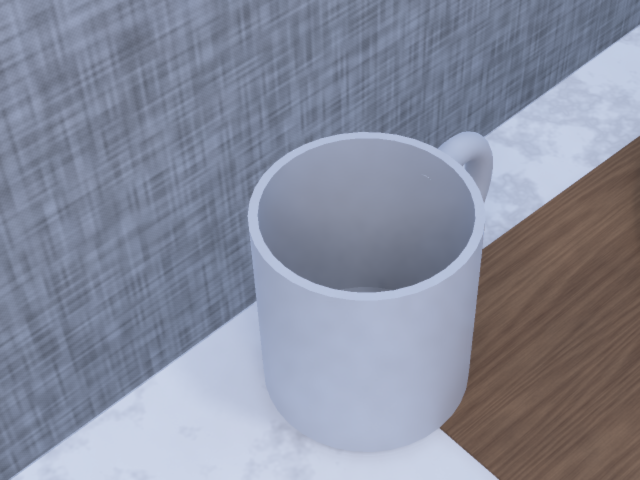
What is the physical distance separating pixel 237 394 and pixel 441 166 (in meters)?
0.107

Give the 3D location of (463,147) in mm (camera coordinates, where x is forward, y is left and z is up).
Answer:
(380, -48, 31)

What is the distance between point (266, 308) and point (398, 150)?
0.222ft

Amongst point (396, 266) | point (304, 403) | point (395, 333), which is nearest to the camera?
point (395, 333)

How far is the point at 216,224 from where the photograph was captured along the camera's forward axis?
70.3cm

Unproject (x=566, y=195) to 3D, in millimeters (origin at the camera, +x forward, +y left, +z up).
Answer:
(459, -99, 18)

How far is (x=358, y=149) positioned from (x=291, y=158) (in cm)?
2.4

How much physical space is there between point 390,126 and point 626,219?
0.351 m

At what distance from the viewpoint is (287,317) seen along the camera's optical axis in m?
0.343

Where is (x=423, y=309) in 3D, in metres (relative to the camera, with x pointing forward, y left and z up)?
(0.332, -0.030, -0.020)

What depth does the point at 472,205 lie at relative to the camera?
0.351 metres

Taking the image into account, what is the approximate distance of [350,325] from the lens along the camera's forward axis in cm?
33.2

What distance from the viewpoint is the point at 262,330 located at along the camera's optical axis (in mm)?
370

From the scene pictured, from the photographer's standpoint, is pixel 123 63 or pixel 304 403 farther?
pixel 123 63

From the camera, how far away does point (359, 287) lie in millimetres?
423

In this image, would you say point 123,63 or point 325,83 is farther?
point 325,83

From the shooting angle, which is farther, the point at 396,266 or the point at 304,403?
the point at 396,266

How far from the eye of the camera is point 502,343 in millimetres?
408

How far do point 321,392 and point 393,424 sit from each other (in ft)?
0.089

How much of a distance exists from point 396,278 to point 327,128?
329mm

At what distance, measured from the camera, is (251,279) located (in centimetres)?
76.3

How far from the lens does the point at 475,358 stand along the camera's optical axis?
1.326ft

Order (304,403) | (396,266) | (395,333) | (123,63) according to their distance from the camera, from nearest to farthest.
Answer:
(395,333), (304,403), (396,266), (123,63)
